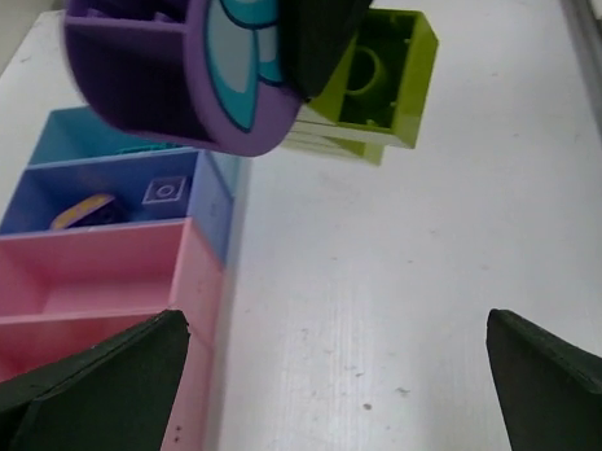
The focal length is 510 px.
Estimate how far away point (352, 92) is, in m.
0.139
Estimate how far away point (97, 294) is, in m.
0.435
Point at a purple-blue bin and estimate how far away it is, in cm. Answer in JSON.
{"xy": [171, 29], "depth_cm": 8.7}
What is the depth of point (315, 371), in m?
0.377
